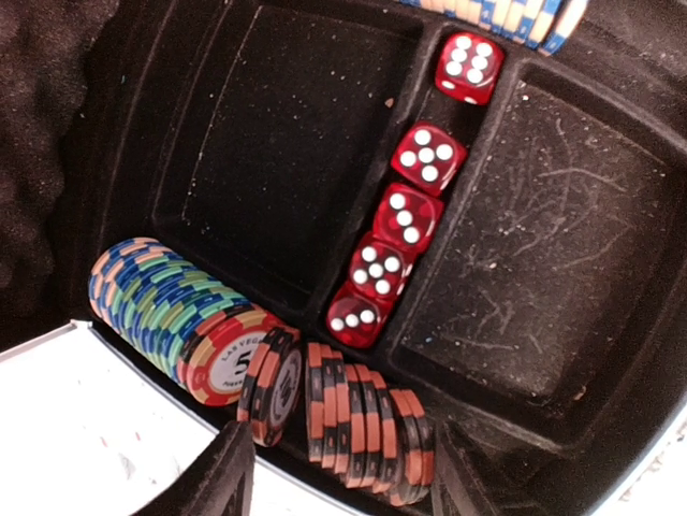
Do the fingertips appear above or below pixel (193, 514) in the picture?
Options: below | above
above
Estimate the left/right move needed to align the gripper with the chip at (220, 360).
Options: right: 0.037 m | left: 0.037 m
left: 0.037 m
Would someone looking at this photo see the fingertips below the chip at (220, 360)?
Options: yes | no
yes
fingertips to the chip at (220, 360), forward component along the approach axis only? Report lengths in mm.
19 mm
